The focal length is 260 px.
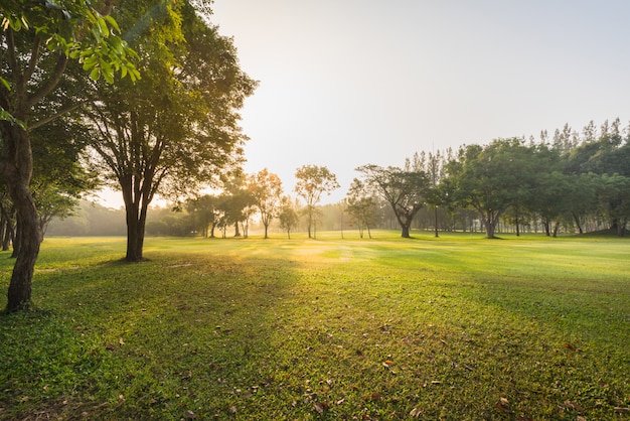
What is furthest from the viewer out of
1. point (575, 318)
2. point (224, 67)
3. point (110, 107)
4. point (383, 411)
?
point (224, 67)

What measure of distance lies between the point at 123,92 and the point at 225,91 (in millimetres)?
7205

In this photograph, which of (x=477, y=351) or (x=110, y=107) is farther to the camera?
(x=110, y=107)

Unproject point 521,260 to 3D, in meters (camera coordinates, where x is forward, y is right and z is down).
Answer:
(16.52, 13.30, 3.20)

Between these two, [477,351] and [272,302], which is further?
[272,302]

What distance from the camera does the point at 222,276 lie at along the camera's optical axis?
1172 cm

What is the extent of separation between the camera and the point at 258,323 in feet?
20.7

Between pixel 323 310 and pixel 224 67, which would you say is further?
pixel 224 67

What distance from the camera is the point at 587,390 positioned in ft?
12.8

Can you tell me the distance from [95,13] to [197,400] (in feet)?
16.8

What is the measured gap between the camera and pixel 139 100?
8.21 meters

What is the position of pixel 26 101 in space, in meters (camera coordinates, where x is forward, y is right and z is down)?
(6.26, -7.03, -2.66)

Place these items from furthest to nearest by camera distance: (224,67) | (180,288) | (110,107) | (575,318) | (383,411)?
1. (224,67)
2. (110,107)
3. (180,288)
4. (575,318)
5. (383,411)

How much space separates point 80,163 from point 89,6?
57.4 ft

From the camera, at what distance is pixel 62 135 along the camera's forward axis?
41.8 ft

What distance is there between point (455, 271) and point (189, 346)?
12.1m

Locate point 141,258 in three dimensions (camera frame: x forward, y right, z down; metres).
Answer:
(16.48, -11.14, 3.07)

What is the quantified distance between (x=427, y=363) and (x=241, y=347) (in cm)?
354

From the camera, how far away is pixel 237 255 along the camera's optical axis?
2080cm

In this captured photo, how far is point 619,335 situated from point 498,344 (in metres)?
2.81

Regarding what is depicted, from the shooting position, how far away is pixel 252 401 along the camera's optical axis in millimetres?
3752

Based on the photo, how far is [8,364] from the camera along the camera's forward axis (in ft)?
14.4

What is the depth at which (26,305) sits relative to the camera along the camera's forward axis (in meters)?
6.62
